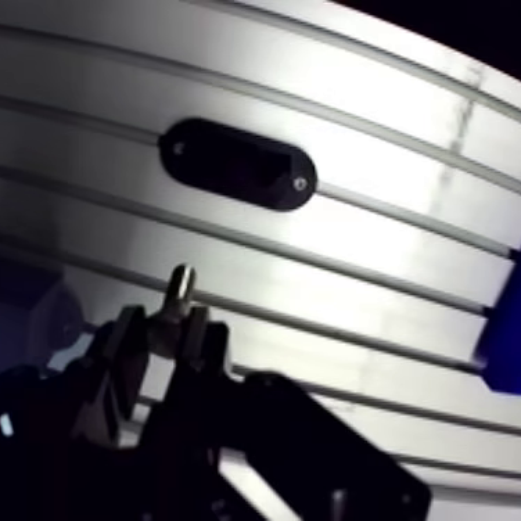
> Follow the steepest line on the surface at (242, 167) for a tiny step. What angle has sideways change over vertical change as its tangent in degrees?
81
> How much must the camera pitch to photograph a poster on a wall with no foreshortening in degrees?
72
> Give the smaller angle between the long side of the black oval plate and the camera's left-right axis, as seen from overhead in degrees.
18
